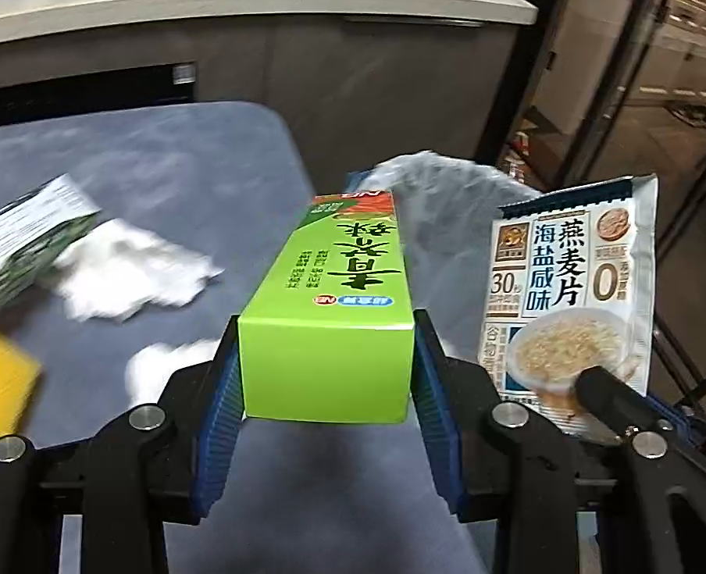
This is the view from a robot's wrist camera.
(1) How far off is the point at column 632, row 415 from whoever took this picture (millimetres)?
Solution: 159 mm.
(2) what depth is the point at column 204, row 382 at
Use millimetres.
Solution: 94 mm.
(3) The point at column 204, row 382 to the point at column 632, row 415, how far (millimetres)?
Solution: 155 mm.
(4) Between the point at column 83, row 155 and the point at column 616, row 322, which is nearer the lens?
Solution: The point at column 616, row 322.
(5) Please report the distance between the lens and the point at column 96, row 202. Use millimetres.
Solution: 368 mm.
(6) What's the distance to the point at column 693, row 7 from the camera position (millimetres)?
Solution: 2003 mm.
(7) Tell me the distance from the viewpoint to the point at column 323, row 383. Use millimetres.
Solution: 104 mm.
